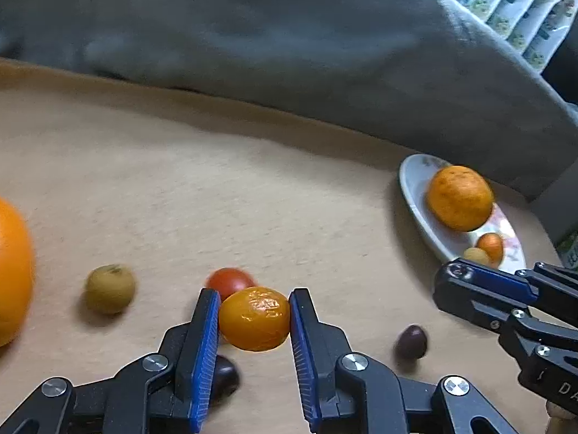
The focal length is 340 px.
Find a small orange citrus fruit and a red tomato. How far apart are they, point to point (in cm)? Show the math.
Small orange citrus fruit: pixel (254, 316), depth ≈ 10.7 cm
Red tomato: pixel (226, 281), depth ≈ 16.7 cm
Offset across the image ≈ 1.4 cm
Depth offset = 16.7 − 10.7 = 6.0 cm
Total distance = √(offset across the image² + depth offset²) = √(1.4² + 6.0²) = 6.2 cm
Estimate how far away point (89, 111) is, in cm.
23.7
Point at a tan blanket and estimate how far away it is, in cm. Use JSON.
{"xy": [171, 185], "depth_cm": 22.4}
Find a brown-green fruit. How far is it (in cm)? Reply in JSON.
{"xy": [110, 286], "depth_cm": 14.8}
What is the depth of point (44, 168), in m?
0.194
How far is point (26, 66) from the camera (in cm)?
21.2
